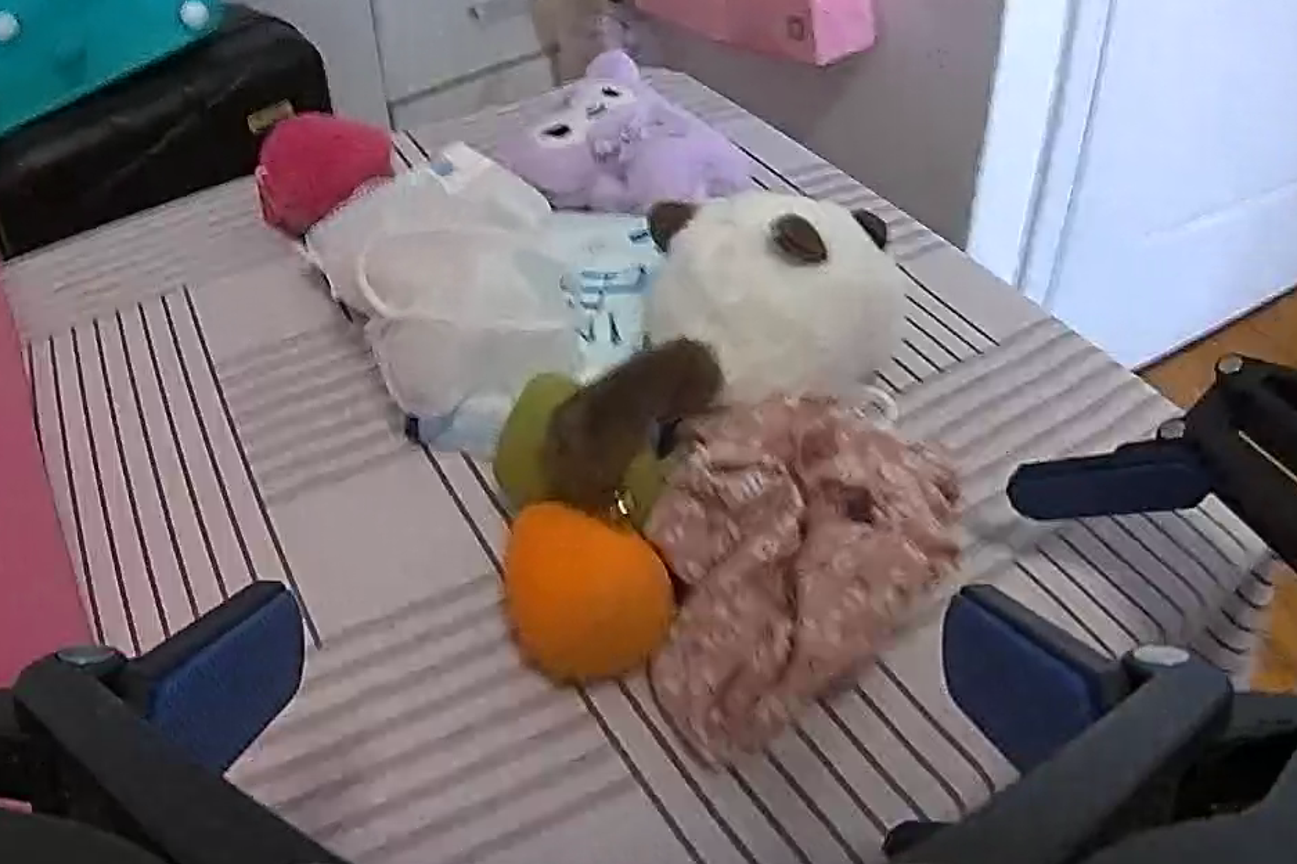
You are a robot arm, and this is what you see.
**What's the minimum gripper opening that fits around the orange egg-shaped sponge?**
about 0.041 m

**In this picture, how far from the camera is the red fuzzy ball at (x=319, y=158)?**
about 0.413 m

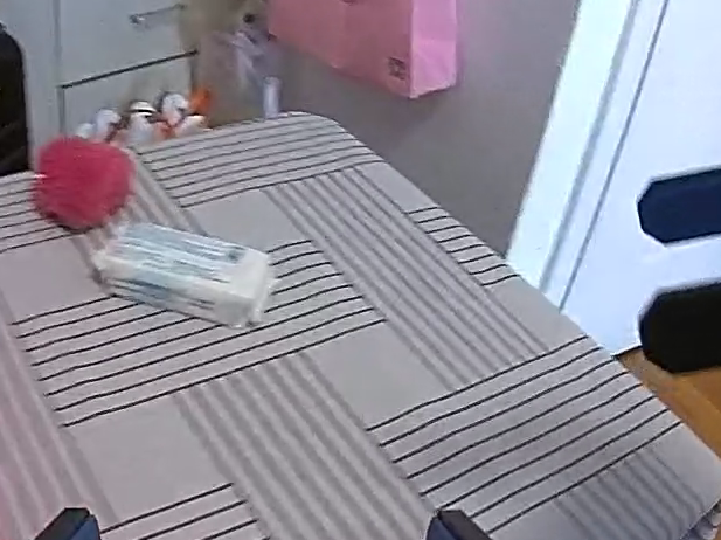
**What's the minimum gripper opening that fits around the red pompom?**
about 0.055 m

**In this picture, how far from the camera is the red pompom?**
about 0.488 m

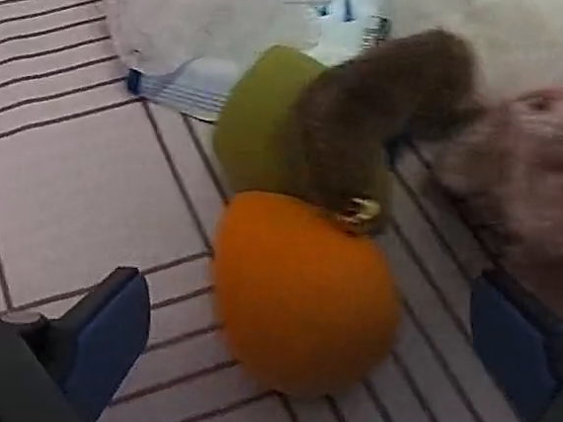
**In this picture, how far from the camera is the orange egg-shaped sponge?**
about 0.150 m

